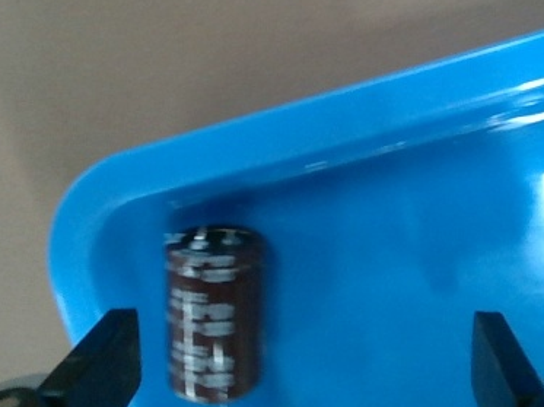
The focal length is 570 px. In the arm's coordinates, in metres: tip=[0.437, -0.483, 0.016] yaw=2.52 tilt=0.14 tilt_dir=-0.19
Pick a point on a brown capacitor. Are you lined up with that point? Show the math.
Brown capacitor: pixel (213, 314)
Spot straight below the gripper: (317, 310)
Gap right in the picture ~ -0.025 m
Gap up in the picture ~ 0.012 m
Picture right, in the arm's axes = (cos(yaw), sin(yaw)) = (cos(2.52), sin(2.52)) = (-0.813, 0.582)
Picture up, in the arm's axes = (-sin(yaw), cos(yaw)) = (-0.582, -0.813)
Move = gap right * picture right + gap up * picture up = -0.025 * (-0.813, 0.582) + 0.012 * (-0.582, -0.813) = (0.013, -0.024) m
New position = tip + move = (0.437, -0.483) + (0.013, -0.024) = (0.450, -0.507) m
Length of the move = sqrt(0.013**2 + (-0.024)**2) = 0.027 m
Lined up (within 0.02 m)? 0.027 >= 0.02, so no
